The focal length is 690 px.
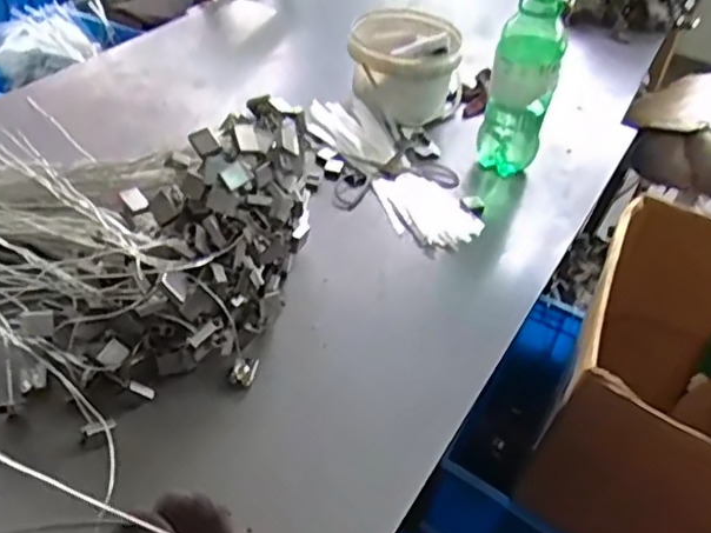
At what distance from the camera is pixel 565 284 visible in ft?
5.231

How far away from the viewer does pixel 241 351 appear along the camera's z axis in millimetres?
824

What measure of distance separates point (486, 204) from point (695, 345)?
0.499 meters

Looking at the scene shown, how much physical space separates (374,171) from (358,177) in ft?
0.120

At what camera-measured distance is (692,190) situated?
5.732 ft

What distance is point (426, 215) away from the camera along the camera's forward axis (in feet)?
3.515

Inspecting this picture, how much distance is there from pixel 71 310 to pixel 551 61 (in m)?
0.793

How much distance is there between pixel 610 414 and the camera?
2.775 feet

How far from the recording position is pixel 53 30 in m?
1.880

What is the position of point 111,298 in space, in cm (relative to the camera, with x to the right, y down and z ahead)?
(-27.1, 3.5, 76.0)

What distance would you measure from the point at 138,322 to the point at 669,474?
2.197 feet

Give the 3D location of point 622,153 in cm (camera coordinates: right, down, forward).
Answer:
(55.5, -23.5, 143.6)

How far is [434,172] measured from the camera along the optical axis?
1.186m

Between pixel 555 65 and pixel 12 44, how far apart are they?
57.08 inches

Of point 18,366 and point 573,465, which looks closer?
point 18,366

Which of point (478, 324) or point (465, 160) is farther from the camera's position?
point (465, 160)

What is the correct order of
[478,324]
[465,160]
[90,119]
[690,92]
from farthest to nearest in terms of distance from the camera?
1. [690,92]
2. [90,119]
3. [465,160]
4. [478,324]

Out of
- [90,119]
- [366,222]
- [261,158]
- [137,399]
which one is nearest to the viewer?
[137,399]

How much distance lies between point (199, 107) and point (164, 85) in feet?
0.292

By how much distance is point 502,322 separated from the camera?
0.941 m

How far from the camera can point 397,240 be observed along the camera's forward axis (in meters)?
1.041

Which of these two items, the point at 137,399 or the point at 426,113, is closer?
the point at 137,399

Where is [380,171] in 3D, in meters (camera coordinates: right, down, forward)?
(0.044, -0.164, 1.184)
